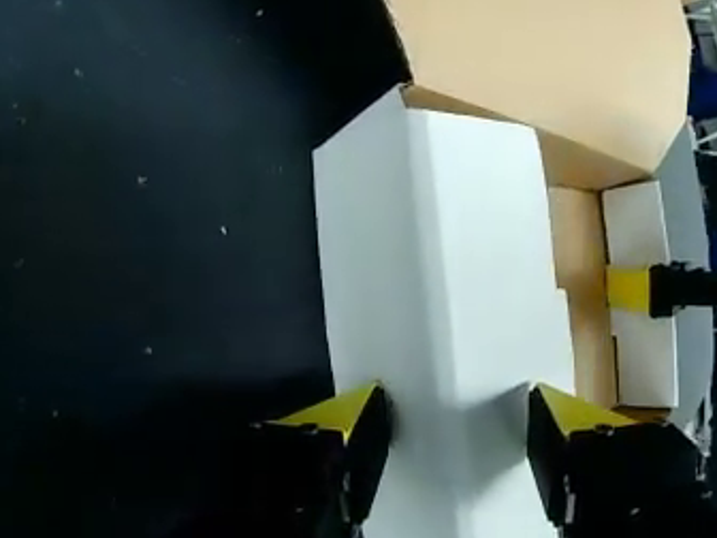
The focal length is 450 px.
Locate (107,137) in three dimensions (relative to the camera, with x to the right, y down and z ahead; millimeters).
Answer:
(-61, -28, 92)

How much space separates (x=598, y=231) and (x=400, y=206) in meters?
0.181

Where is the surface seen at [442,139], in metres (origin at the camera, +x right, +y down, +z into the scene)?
(0.019, -0.030, 0.102)

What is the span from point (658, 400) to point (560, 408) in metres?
0.180

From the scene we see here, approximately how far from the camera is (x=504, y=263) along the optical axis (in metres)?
0.107

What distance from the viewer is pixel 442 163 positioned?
10.1cm

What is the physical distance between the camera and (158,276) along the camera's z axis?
10.0 centimetres

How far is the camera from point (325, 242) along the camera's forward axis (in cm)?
12.6

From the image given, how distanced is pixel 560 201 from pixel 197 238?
0.173 metres

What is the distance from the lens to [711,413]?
0.954 meters

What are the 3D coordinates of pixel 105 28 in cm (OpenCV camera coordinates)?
(-6.8, -5.6, 8.9)

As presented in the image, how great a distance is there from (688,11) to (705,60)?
53.5 centimetres

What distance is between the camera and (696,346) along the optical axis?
399 millimetres

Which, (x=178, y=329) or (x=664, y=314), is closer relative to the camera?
(x=178, y=329)

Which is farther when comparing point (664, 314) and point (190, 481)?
point (664, 314)

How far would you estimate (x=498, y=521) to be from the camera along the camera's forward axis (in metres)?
0.101

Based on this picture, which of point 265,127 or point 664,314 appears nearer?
point 265,127

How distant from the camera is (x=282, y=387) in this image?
118mm

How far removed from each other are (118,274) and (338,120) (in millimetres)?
79

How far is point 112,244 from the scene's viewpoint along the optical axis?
0.093 m

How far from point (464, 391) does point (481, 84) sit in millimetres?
79
